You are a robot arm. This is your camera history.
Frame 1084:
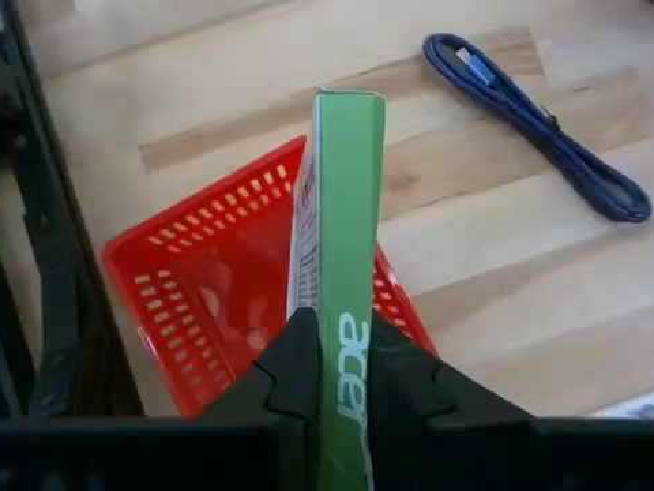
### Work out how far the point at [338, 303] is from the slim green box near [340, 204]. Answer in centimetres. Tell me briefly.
Close to 1.9 cm.

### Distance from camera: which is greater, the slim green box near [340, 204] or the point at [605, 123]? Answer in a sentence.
The point at [605, 123] is further away.

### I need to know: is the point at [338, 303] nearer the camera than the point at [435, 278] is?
Yep

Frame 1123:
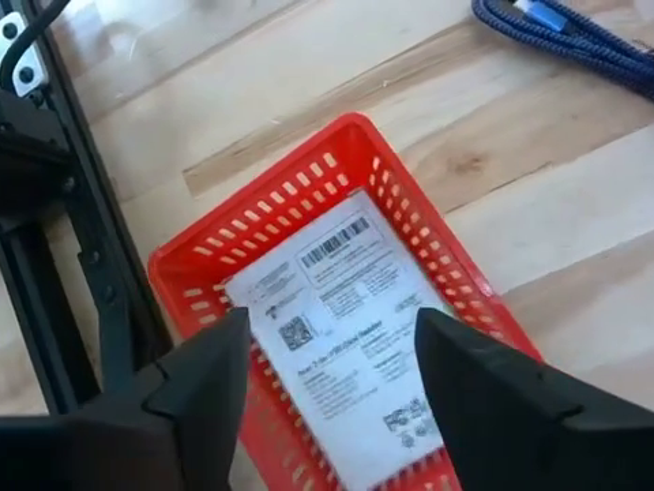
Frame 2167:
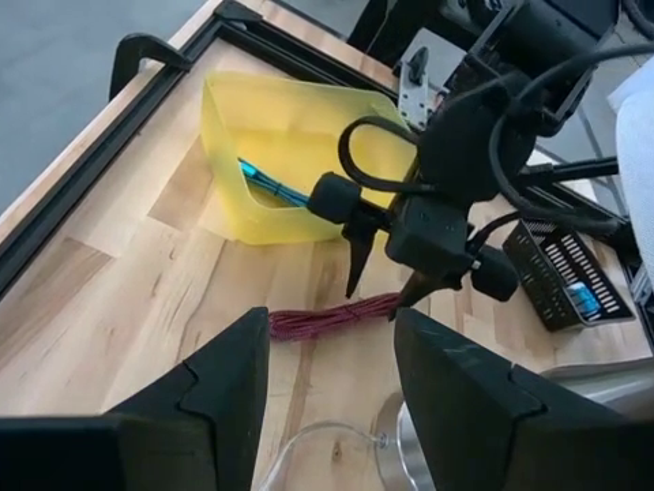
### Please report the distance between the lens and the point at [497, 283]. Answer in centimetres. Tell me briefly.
Looks like 37.7 cm.

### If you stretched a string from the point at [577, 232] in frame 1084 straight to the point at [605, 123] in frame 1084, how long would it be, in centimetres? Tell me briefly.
About 6.9 cm apart.

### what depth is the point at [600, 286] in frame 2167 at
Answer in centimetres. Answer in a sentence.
Its depth is about 59.2 cm.

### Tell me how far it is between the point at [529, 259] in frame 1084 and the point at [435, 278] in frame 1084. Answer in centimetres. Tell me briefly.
Straight line: 6.0 cm.

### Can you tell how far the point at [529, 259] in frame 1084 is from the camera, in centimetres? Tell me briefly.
Around 28.4 cm.

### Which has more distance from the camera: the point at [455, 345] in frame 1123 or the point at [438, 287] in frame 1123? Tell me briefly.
Looks like the point at [438, 287] in frame 1123.

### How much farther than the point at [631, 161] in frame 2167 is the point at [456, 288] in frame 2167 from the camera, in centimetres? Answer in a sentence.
That's about 22.0 cm.

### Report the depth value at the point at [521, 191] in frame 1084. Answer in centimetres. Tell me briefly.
Around 28.2 cm.

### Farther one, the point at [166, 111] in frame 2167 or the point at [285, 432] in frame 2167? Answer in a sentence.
The point at [166, 111] in frame 2167 sits farther back.

